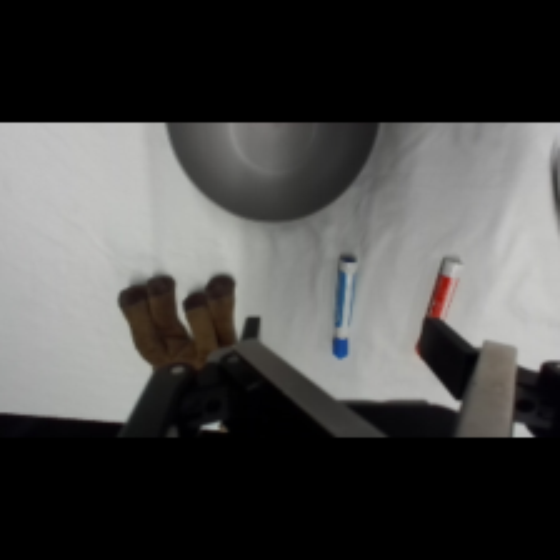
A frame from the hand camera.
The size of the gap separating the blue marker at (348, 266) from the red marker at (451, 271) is 8.7 centimetres.
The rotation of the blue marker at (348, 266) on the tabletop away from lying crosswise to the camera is 90 degrees.
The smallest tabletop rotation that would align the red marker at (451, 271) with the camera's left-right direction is 84 degrees.
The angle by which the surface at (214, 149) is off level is 50 degrees.
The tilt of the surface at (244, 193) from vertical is 31 degrees.
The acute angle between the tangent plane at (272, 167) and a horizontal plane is 6 degrees.
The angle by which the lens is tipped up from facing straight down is 19 degrees.
